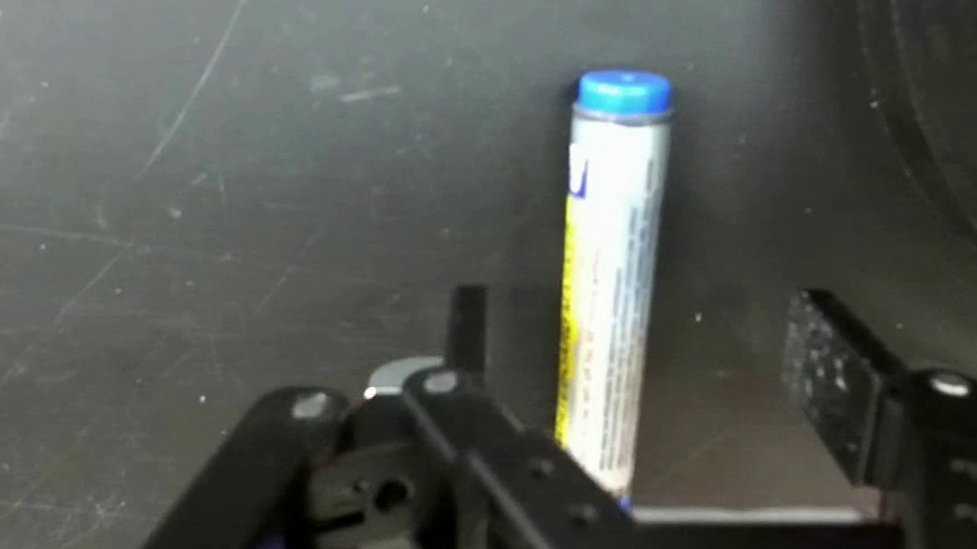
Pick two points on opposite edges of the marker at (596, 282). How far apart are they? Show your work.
Actual span ≈ 1.9 cm
Endpoints: (563, 280), (652, 288)
Span in the image = sqrt((652 - 563)^2 + (288 - 280)^2) = 89 px
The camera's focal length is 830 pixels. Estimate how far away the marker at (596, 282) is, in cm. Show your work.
Depth = focal length * actual span / span in the image = 830 * 1.9 / 89 = 17.7 cm
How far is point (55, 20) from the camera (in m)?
0.150
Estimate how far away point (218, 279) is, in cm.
17.1
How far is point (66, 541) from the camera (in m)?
0.192
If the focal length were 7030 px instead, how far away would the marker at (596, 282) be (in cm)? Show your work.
Depth = focal length * actual span / span in the image = 7030 * 1.9 / 89 = 150.1 cm
